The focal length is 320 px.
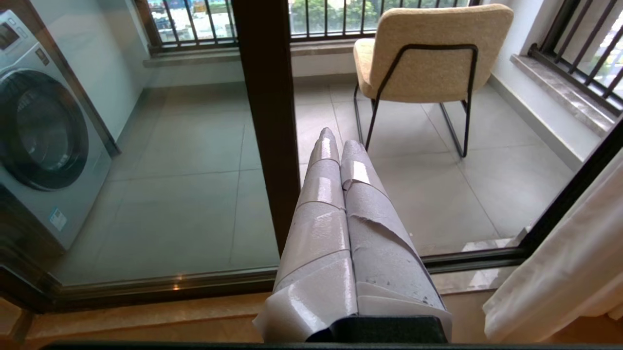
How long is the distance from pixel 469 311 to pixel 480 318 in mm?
41

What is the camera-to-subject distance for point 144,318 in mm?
1138

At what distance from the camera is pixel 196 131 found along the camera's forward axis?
67.6cm

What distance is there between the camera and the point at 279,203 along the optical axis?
847 millimetres

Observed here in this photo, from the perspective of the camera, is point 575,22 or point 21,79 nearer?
point 21,79

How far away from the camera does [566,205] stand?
104.5 centimetres

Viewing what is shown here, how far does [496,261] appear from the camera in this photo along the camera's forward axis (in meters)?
1.281

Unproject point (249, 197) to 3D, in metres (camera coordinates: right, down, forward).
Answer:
(-0.160, 0.038, 0.841)

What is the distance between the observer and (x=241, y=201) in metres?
0.852

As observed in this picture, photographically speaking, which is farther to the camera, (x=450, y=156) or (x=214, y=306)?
(x=450, y=156)

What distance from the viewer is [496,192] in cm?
155.6

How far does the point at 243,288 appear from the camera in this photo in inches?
46.12

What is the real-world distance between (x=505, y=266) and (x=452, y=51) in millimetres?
902

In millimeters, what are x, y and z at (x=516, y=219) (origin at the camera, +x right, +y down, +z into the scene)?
(952, 168, 1446)

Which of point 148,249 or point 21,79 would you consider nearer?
point 21,79

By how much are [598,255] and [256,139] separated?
76.2cm

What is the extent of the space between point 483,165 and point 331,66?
117.3cm

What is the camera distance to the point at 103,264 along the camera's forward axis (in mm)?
1034

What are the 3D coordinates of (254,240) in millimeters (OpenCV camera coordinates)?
(-175, 182, 998)

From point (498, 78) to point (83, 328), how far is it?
2.639m

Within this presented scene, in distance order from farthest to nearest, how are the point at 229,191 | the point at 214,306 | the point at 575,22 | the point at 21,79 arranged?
1. the point at 575,22
2. the point at 214,306
3. the point at 229,191
4. the point at 21,79

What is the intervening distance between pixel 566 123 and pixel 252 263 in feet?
5.741

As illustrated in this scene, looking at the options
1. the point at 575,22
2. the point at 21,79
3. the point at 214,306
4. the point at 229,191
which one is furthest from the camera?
the point at 575,22
